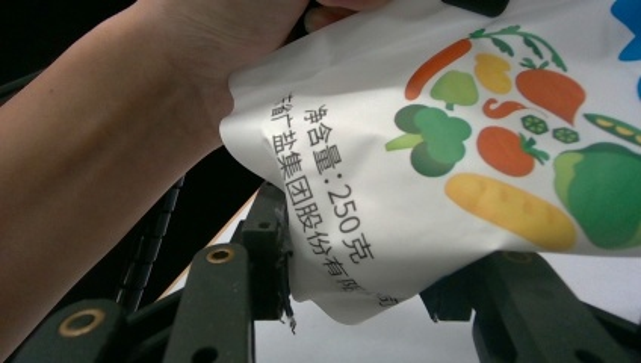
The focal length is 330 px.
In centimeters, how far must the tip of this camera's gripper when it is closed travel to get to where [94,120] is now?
10.6

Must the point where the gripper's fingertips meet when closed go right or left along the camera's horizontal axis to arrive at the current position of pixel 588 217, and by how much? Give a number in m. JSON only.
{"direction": "right", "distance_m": 0.041}

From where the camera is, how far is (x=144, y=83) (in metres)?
0.133

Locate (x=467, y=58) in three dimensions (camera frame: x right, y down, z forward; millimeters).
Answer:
(35, -29, 77)

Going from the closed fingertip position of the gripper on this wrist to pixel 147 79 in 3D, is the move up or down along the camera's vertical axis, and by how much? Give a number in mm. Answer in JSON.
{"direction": "up", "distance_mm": 48}

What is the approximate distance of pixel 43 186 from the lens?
0.426 ft

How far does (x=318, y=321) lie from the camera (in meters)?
0.240

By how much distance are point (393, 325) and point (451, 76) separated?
176 mm

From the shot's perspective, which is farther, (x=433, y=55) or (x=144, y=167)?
(x=144, y=167)

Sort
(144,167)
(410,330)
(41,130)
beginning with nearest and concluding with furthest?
1. (41,130)
2. (144,167)
3. (410,330)

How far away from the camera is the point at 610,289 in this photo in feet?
0.540

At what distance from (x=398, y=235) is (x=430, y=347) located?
0.150 meters

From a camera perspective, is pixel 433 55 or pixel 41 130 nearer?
pixel 433 55

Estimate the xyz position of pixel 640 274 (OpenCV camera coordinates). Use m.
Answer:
(0.160, 0.047, 0.164)

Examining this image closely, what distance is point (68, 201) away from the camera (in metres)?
0.136

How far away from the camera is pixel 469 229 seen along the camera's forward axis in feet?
0.217

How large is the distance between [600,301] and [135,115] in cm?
23.5

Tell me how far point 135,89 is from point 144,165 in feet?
0.113

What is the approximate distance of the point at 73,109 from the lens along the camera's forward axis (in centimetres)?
12.9

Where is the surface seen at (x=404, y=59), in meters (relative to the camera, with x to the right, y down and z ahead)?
(0.021, -0.030, 0.081)

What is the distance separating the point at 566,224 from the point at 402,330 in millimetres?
163

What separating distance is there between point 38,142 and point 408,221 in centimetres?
14.2

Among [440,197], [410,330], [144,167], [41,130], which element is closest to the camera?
[440,197]

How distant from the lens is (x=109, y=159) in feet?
0.459

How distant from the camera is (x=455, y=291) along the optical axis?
78 mm

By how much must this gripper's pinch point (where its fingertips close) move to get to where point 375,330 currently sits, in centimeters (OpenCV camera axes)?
(2.7, 9.0, 9.9)
